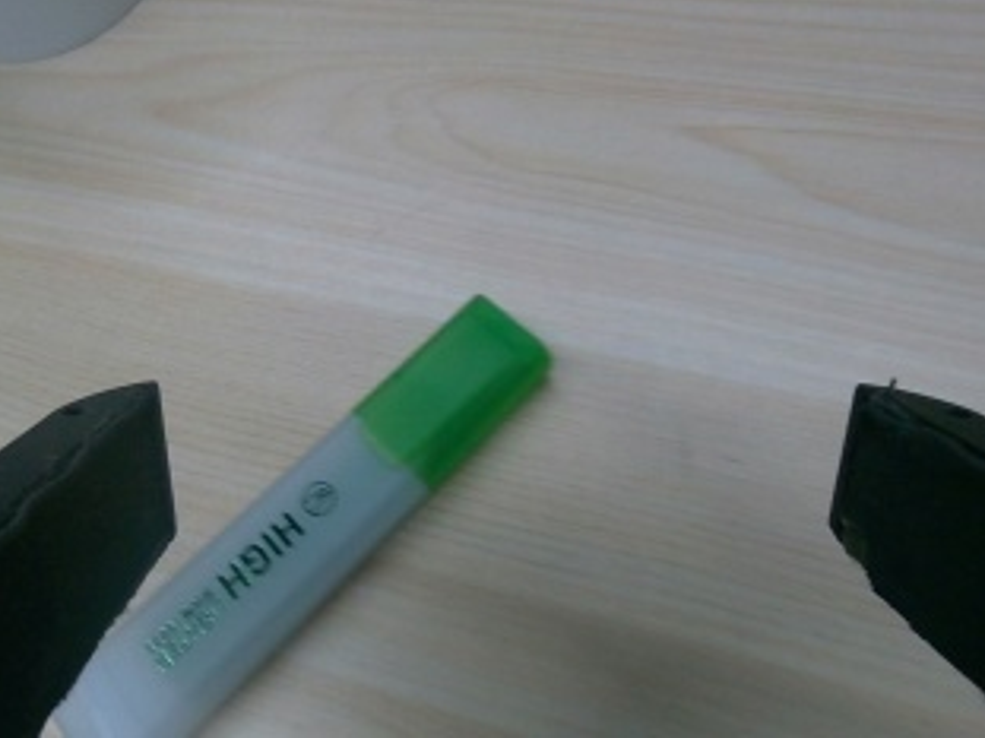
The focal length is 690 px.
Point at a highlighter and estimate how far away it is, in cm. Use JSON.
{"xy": [175, 657], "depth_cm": 13.0}
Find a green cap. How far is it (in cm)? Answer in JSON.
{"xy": [470, 375], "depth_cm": 14.7}
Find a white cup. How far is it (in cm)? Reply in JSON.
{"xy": [17, 17], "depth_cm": 22.0}
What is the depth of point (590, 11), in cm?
20.6
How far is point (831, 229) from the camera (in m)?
0.165
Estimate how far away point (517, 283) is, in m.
0.171
